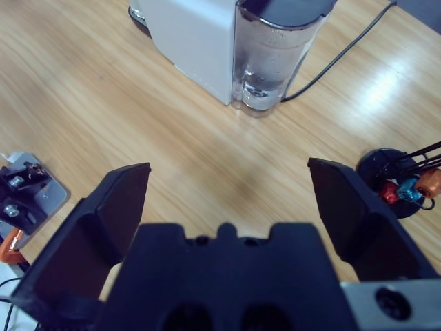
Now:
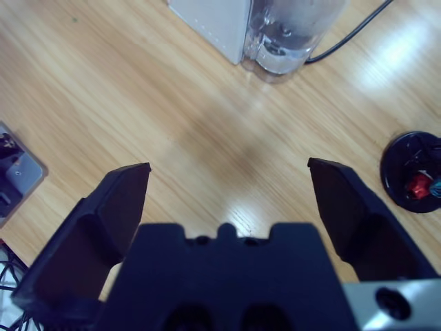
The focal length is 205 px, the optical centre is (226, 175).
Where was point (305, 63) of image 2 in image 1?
[282, 101]
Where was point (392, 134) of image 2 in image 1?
[362, 152]
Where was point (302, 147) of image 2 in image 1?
[286, 166]
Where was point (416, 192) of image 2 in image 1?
[387, 197]
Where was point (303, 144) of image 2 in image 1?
[286, 164]
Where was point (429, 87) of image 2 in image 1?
[389, 112]
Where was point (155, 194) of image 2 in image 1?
[161, 210]
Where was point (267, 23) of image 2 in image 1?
[246, 73]
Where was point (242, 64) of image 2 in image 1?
[232, 104]
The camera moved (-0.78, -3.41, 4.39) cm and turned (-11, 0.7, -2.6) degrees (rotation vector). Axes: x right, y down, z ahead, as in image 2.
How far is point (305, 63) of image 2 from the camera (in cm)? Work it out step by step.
In image 1: (282, 101)
Lens distortion: small
With the camera's turn undone = (282, 101) rotated by (11, -0.7, 2.6) degrees = (289, 56)
Disparity in x = 289 - 305 = -16 px
Pixels from centre = 289 - 226 = 63 px
Depth = (focal length * move right - pixels from centre * move ahead) / disparity = (205 * (-0.78) - 63 * 4.39) / (-16) = (-159.9 - 276.57) / (-16) = -436.47 / (-16) = 27.3 cm
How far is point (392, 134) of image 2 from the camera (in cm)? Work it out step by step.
In image 1: (362, 152)
Lens distortion: small
With the camera's turn undone = (362, 152) rotated by (11, -0.7, 2.6) degrees = (365, 118)
Disparity in x = 365 - 392 = -27 px
Pixels from centre = 365 - 226 = 139 px
Depth = (focal length * move right - pixels from centre * move ahead) / disparity = (205 * (-0.78) - 139 * 4.39) / (-27) = (-159.9 - 610.21) / (-27) = -770.11 / (-27) = 28.5 cm
